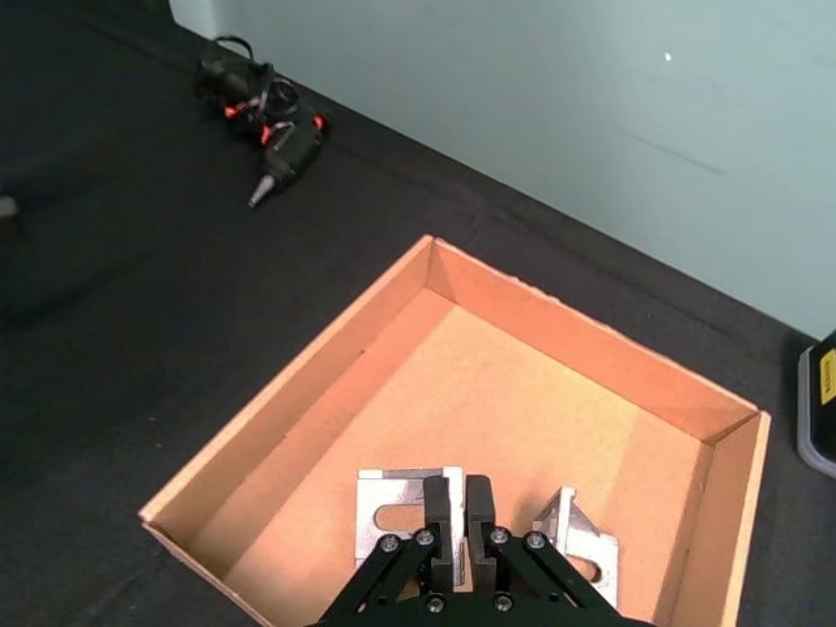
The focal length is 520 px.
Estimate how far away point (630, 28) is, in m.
0.54
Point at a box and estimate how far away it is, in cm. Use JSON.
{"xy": [453, 365], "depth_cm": 29.1}
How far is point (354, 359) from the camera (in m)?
0.28
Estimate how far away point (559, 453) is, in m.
0.26
